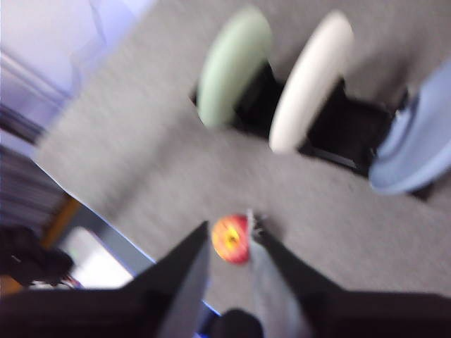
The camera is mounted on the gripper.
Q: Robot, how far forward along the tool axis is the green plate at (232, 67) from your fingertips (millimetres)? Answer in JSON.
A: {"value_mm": 388}
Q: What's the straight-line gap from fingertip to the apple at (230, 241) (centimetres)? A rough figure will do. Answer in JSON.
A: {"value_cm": 32}
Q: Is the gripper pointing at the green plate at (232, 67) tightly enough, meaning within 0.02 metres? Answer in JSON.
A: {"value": false}
